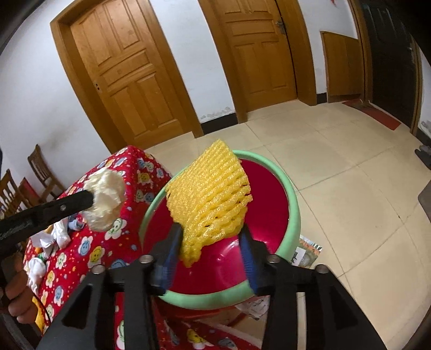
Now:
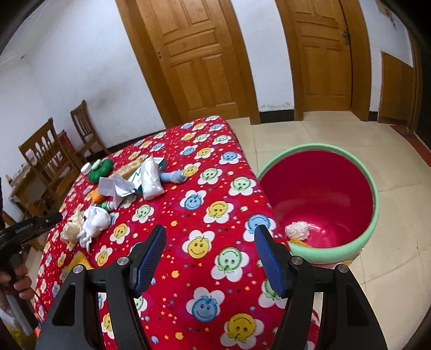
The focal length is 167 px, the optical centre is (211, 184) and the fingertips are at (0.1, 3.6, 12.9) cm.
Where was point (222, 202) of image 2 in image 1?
[99, 247]
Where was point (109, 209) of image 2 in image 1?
[44, 258]
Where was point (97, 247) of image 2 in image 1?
[41, 291]
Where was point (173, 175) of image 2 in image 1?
[72, 224]
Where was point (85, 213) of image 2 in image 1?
[28, 264]
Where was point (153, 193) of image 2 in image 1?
[62, 243]
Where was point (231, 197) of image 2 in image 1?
[105, 242]
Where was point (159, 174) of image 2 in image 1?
[67, 224]
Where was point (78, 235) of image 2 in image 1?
[29, 283]
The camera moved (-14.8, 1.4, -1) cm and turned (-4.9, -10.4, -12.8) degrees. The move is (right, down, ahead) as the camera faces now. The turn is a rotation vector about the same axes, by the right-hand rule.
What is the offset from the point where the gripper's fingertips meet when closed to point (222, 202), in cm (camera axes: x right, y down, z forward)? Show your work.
Same point in image 1: (99, 247)
Lens distortion: too large to triangulate
Depth ≈ 22.3 cm
Right of the camera = (x − centre x) × depth / focal length = (222 − 211) × 22.3 / 167 = 1.5 cm
Down from the camera = (y − centre y) × depth / focal length = (202 − 184) × 22.3 / 167 = 2.4 cm
Offset = (right, down, depth) − fingertips = (1.5, 2.4, 22.3) − (0.1, 3.6, 12.9) = (1.4, -1.2, 9.4) cm
Between the fingers? no
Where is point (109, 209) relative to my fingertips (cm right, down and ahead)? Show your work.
Same point in image 1: (44, 258)
Lens distortion: too large to triangulate
Depth ≈ 27.0 cm
Right of the camera ≈ -19.3 cm
Down from the camera ≈ 4.7 cm
Offset = (right, down, depth) − fingertips = (-19.3, 4.7, 27.0) − (0.1, 3.6, 12.9) = (-19.4, 1.1, 14.1) cm
Between the fingers? no
